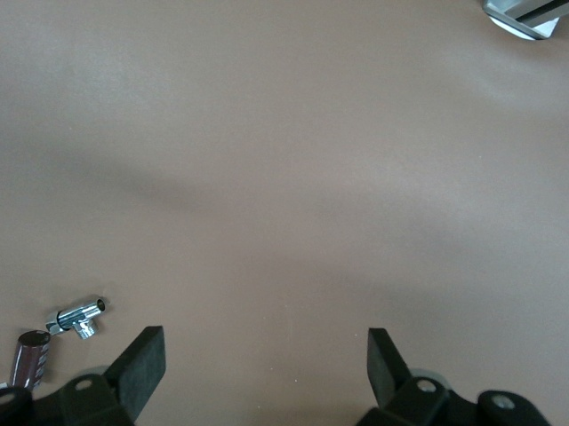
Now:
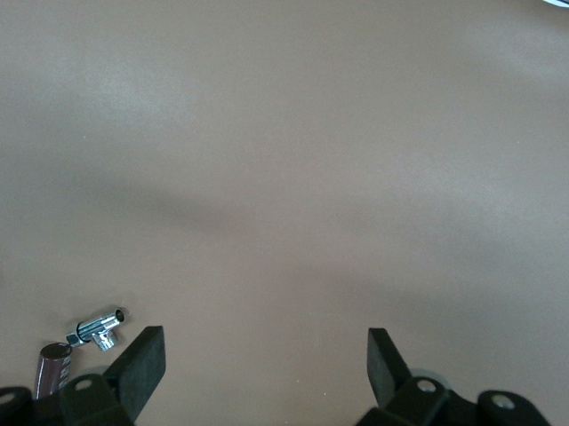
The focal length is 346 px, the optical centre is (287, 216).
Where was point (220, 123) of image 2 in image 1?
[207, 123]
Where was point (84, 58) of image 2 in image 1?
[72, 49]
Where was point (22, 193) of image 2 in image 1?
[3, 180]
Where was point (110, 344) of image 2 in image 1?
[90, 333]
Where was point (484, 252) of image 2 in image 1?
[446, 254]
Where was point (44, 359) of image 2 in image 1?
[22, 347]
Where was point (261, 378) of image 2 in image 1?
[237, 365]
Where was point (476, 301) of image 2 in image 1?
[437, 298]
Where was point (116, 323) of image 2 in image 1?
[98, 312]
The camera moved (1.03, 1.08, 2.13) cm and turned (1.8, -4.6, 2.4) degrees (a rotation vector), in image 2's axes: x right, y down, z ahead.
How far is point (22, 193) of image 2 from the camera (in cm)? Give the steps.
Match in image 1: (3, 180)
Lens distortion: small
With the camera's turn undone = (3, 180) rotated by (-1.8, 4.6, -2.4) degrees = (46, 203)
Parallax in x = 46 - 22 = 24 px
Pixels from centre = 46 - 287 = -241 px
Depth = (focal length * move right - pixels from centre * move ahead) / parallax = (346 * 1.03 - (-241) * 2.13) / 24 = (356.38 - (-513.33)) / 24 = 869.71 / 24 = 36.2 cm
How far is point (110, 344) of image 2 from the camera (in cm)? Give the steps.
Match in image 1: (90, 333)
Lens distortion: small
With the camera's turn undone = (90, 333) rotated by (-1.8, 4.6, -2.4) degrees = (128, 348)
Parallax in x = 128 - 110 = 18 px
Pixels from centre = 128 - 287 = -159 px
Depth = (focal length * move right - pixels from centre * move ahead) / parallax = (346 * 1.03 - (-159) * 2.13) / 18 = (356.38 - (-338.67)) / 18 = 695.05 / 18 = 38.6 cm
